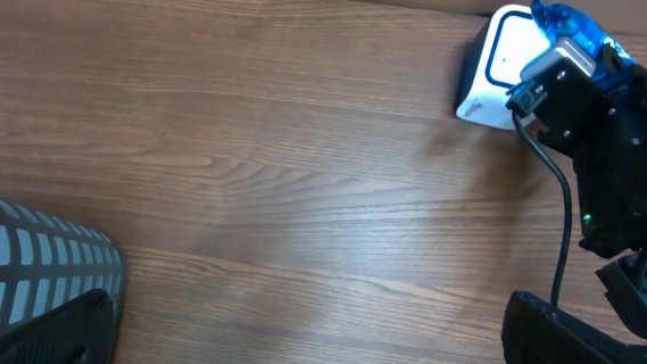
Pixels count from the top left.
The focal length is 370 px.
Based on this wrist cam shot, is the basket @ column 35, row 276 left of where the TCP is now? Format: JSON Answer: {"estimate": true}
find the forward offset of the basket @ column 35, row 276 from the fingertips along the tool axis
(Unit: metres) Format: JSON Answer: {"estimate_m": 0.125}
